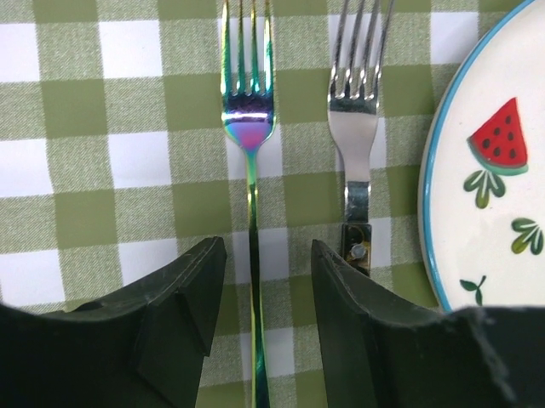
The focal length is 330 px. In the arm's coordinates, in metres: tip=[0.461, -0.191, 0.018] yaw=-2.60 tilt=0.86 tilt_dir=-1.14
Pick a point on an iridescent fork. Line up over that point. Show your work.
Iridescent fork: pixel (248, 127)
Spot straight below the gripper: (265, 242)
Error right in the picture ≈ -0.009 m
Error up in the picture ≈ 0.052 m
Picture right, in the arm's axes = (cos(yaw), sin(yaw)) = (cos(-2.60), sin(-2.60)) = (-0.857, -0.516)
Picture up, in the arm's axes = (-sin(yaw), cos(yaw)) = (0.516, -0.857)
Move = error right · picture right + error up · picture up = -0.009 · (-0.857, -0.516) + 0.052 · (0.516, -0.857) = (0.035, -0.040) m
Target = tip + move = (0.461, -0.191) + (0.035, -0.040) = (0.496, -0.231) m
Distance to move = √(0.035² + (-0.040)²) = 0.053 m
Lined up before moving (within 0.02 m)? 0.053 ≥ 0.02, so no
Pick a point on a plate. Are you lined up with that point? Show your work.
Plate: pixel (451, 221)
Spot straight below the gripper: (265, 242)
Error right in the picture ≈ 0.086 m
Error up in the picture ≈ 0.011 m
Picture right, in the arm's axes = (cos(yaw), sin(yaw)) = (cos(-2.60), sin(-2.60)) = (-0.857, -0.516)
Picture up, in the arm's axes = (-sin(yaw), cos(yaw)) = (0.516, -0.857)
Move = error right · picture right + error up · picture up = 0.086 · (-0.857, -0.516) + 0.011 · (0.516, -0.857) = (-0.068, -0.054) m
Target = tip + move = (0.461, -0.191) + (-0.068, -0.054) = (0.393, -0.245) m
Distance to move = √((-0.068)² + (-0.054)²) = 0.087 m
Lined up (within 0.02 m)? 0.087 ≥ 0.02, so no
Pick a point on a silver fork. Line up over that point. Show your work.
Silver fork: pixel (352, 127)
Spot straight below the gripper: (265, 242)
Error right in the picture ≈ 0.041 m
Error up in the picture ≈ 0.054 m
Picture right, in the arm's axes = (cos(yaw), sin(yaw)) = (cos(-2.60), sin(-2.60)) = (-0.857, -0.516)
Picture up, in the arm's axes = (-sin(yaw), cos(yaw)) = (0.516, -0.857)
Move = error right · picture right + error up · picture up = 0.041 · (-0.857, -0.516) + 0.054 · (0.516, -0.857) = (-0.007, -0.067) m
Target = tip + move = (0.461, -0.191) + (-0.007, -0.067) = (0.454, -0.258) m
Distance to move = √((-0.007)² + (-0.067)²) = 0.067 m
Lined up before moving (within 0.02 m)? 0.067 ≥ 0.02, so no
